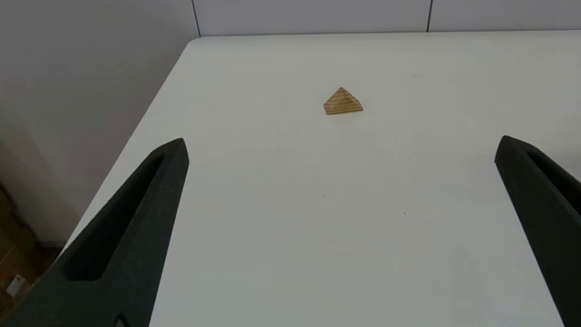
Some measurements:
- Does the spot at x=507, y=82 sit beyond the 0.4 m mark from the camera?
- Yes.
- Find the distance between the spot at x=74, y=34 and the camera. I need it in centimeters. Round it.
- 77 cm.
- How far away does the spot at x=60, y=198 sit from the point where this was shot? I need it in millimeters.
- 1141 mm.
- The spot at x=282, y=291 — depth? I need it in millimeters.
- 330 mm.
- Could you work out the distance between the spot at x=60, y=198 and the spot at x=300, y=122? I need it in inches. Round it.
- 35 in.
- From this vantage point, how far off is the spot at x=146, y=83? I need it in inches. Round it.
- 32 in.
